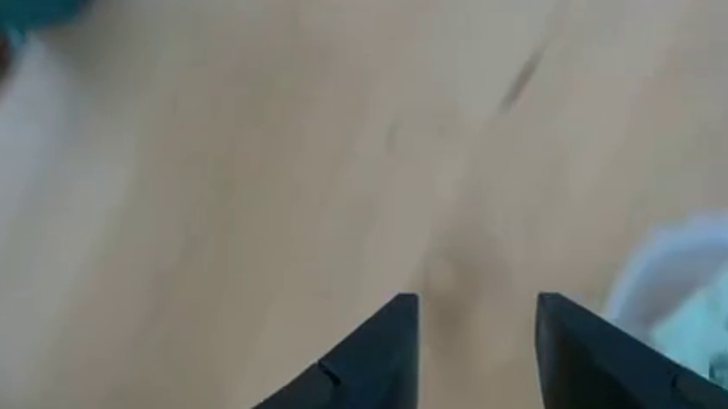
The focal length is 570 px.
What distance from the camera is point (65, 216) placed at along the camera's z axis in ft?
0.905

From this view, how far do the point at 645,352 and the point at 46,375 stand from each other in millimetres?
273

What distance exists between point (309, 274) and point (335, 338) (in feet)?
0.090

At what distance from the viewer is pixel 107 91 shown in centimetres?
27.7

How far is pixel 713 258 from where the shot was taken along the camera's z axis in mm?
175

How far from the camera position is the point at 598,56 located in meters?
0.197

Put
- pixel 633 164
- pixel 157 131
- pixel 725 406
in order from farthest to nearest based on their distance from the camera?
pixel 157 131, pixel 633 164, pixel 725 406

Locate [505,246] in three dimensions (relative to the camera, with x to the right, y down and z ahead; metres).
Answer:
(0.051, 0.015, 0.200)

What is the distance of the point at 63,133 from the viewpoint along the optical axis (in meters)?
0.283

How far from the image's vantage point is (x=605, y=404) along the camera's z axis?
0.231 ft

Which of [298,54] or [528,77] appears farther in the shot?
[298,54]

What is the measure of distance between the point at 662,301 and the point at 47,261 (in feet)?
0.873

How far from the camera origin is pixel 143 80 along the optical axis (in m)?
0.269

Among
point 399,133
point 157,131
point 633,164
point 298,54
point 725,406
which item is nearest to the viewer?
point 725,406

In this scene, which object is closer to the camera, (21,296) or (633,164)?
(633,164)

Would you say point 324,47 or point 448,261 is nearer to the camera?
point 448,261

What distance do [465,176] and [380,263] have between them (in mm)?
46

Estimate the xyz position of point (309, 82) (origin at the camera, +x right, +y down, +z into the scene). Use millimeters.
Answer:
(-22, -50, 238)

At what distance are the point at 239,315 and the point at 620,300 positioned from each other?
0.484ft

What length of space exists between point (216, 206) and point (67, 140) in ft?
0.304

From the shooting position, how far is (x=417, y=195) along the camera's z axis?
21.5cm

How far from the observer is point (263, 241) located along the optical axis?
0.236 metres

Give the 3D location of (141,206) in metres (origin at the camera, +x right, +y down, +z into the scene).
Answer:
(-0.099, 0.001, 0.260)
